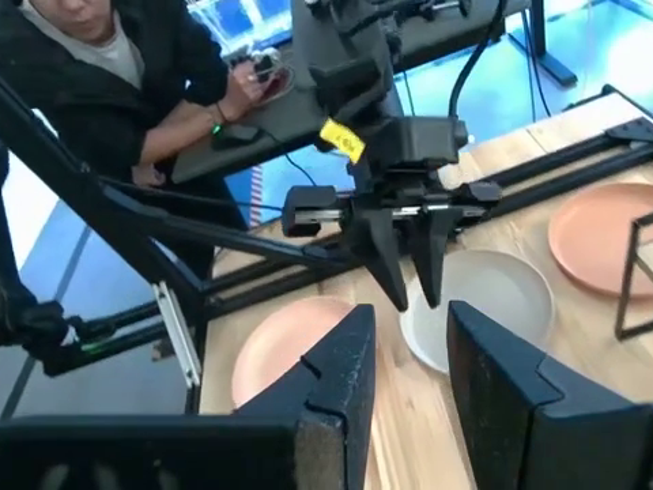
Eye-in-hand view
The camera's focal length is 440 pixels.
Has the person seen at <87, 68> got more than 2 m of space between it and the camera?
no
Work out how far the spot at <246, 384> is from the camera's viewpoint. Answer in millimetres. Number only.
596
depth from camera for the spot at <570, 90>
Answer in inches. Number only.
86.6
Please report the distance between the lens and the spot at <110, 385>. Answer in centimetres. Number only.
195.8
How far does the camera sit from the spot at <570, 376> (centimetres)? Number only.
6.5
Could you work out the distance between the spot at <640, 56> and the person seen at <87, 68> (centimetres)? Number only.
257.6
